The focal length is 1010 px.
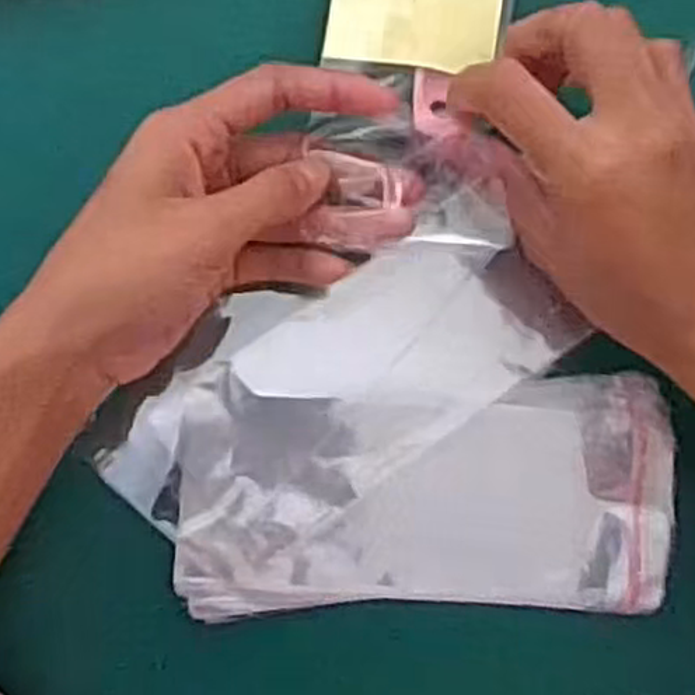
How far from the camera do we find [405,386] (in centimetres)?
38.9

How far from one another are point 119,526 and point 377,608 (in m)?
0.102

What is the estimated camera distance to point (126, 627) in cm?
36.3

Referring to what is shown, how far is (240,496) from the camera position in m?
0.374

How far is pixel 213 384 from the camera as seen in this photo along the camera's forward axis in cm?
37.3

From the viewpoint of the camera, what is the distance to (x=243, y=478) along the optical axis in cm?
37.4

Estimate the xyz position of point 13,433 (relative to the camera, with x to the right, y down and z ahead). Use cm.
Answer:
(-10.5, 2.7, 31.7)

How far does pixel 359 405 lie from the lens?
0.387m

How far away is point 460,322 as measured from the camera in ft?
1.280

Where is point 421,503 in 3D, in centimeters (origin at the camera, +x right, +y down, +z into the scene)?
(2.8, 6.0, 38.7)

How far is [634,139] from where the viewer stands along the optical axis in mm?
309

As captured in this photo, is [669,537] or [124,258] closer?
[124,258]

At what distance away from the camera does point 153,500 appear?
36.6 centimetres

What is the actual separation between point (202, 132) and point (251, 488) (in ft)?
0.437

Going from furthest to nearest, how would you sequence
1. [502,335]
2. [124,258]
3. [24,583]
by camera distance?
[502,335] > [24,583] > [124,258]

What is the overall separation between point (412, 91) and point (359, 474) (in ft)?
0.470

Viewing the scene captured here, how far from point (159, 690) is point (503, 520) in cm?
14.2

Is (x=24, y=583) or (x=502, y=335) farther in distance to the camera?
(x=502, y=335)

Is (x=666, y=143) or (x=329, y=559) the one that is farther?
(x=329, y=559)

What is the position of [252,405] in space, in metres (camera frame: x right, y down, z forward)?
(-0.035, 0.022, 0.376)

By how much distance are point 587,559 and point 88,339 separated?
0.668 ft

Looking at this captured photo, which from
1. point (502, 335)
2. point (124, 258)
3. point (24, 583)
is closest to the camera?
point (124, 258)

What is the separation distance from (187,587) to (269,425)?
0.216 feet
